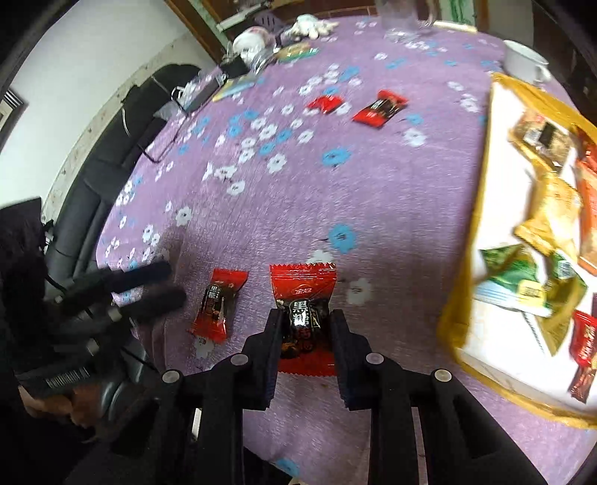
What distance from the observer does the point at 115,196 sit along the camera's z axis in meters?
0.911

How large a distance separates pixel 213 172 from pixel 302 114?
0.137m

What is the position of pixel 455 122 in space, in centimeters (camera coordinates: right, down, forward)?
(16.4, -14.7, 17.8)

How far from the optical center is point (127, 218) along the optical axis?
1.109ft

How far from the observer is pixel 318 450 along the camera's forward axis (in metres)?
0.121

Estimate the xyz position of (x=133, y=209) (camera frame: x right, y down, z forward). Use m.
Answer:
(-0.324, -0.091, 0.340)

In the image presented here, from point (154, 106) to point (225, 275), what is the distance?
4.556 feet

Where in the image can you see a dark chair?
(97, 179)

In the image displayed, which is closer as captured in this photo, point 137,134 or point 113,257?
point 113,257

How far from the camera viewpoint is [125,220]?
33.9 cm

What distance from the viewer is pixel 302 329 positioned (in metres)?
0.114

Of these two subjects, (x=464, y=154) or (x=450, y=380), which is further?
(x=464, y=154)

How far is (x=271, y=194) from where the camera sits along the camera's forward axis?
0.722 feet

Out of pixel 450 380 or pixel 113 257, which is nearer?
pixel 450 380

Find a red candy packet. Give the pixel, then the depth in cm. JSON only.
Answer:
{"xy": [304, 294], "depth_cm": 12.5}

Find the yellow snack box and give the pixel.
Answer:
[481,208]

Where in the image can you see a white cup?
(524, 62)

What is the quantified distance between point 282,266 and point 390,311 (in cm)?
8.0

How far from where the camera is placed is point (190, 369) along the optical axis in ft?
0.578

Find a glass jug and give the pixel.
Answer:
(403, 18)

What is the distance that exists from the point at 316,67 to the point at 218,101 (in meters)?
0.214

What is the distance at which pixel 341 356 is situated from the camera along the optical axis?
82 mm
